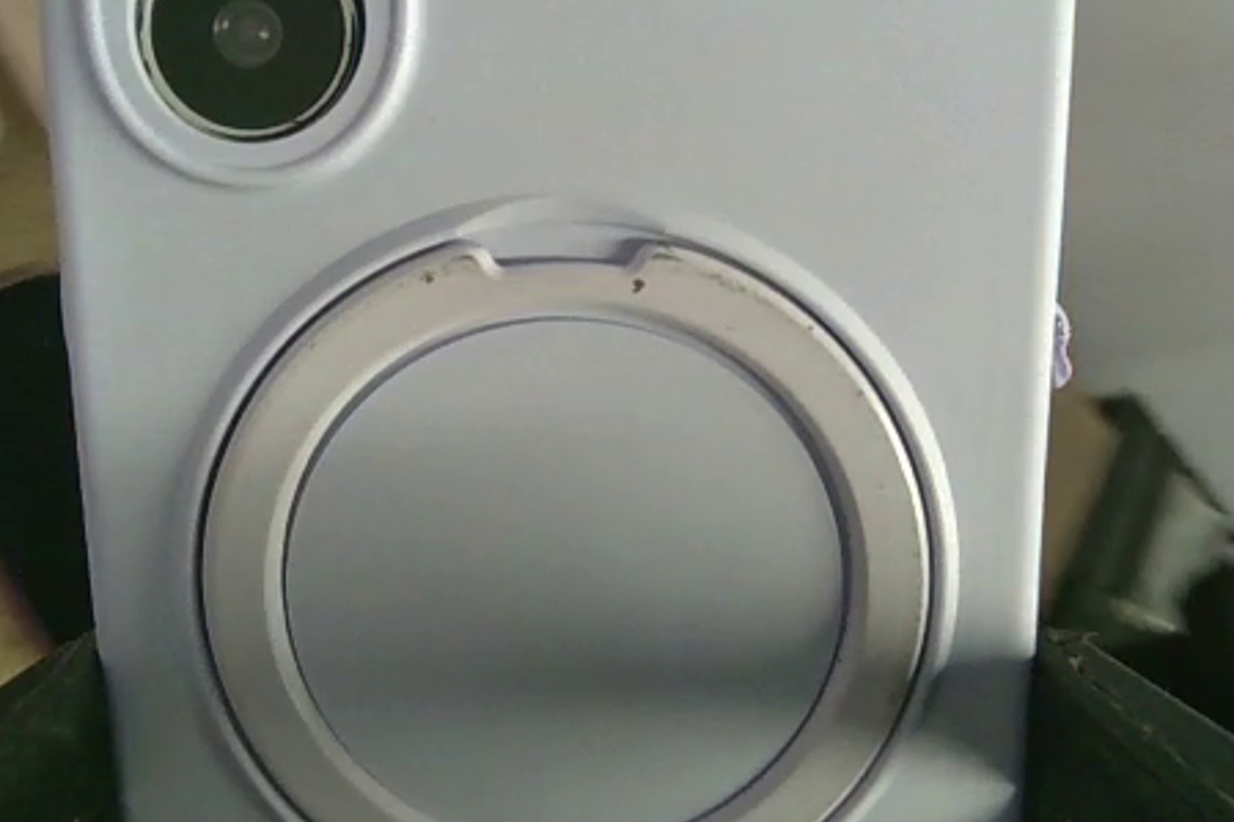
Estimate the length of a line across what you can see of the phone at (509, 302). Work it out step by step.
Real size ≈ 7.5 cm
Edges: (64, 302), (1051, 302)
Apparent size = 1051 - 64 = 987 px
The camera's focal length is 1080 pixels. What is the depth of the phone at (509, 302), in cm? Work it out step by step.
Distance = focal length · real size / apparent size = 1080 · 7.5 / 987 = 8.2 cm
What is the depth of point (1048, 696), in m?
0.078
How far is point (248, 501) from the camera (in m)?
0.081
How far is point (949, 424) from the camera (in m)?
0.082
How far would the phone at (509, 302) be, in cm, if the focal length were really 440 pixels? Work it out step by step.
Distance = focal length · real size / apparent size = 440 · 7.5 / 987 = 3.3 cm
